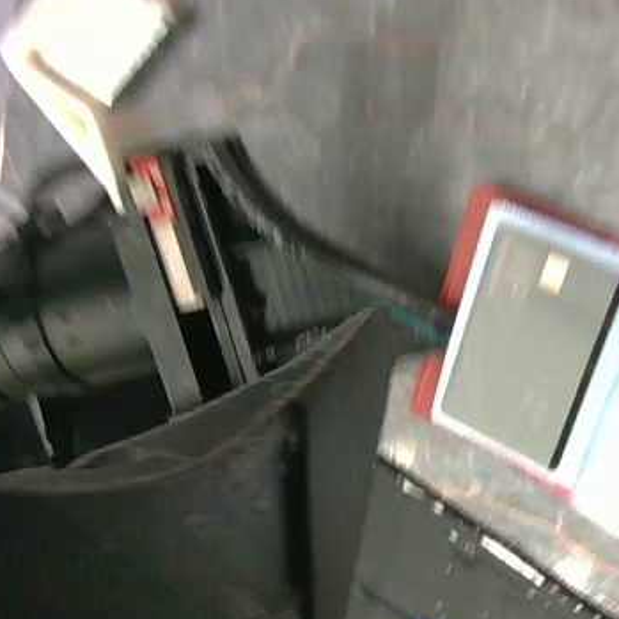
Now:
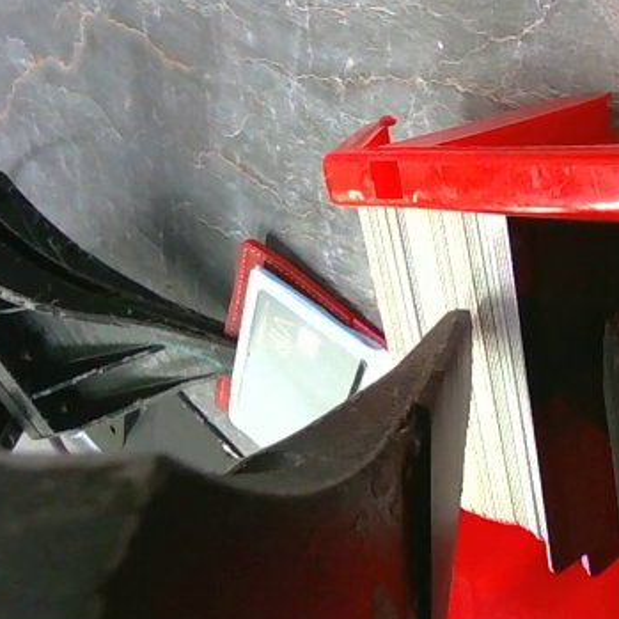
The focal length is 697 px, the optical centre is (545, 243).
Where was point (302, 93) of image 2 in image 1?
[562, 18]
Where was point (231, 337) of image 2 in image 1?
[450, 301]
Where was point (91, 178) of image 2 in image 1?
hidden
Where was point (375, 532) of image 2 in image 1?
on the gripper
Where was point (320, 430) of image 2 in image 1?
on the gripper
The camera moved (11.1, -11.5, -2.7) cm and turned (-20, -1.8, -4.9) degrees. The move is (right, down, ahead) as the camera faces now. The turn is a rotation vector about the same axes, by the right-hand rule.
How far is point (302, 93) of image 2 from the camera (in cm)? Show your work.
In image 1: (562, 18)
Lens distortion: small
With the camera's turn undone = (562, 18) rotated by (20, 1.8, 4.9) degrees = (625, -296)
Shift in y = -296 − 93 = -389 px
Pixels from centre = -296 − 243 = -539 px
Depth = (focal length × move down − pixels from centre × move ahead) / shift = (697 × (-11.5) − (-539) × (-2.7)) / (-389) = (-8015.5 − 1455.3) / (-389) = -9470.8 / (-389) = 24.3 cm
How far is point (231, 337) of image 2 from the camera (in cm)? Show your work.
In image 1: (450, 301)
Lens distortion: small
With the camera's turn undone = (450, 301) rotated by (20, 1.8, 4.9) degrees = (475, 46)
Shift in y = 46 − 337 = -291 px
Pixels from centre = 46 − 243 = -197 px
Depth = (focal length × move down − pixels from centre × move ahead) / shift = (697 × (-11.5) − (-197) × (-2.7)) / (-291) = (-8015.5 − 531.9) / (-291) = -8547.4 / (-291) = 29.4 cm
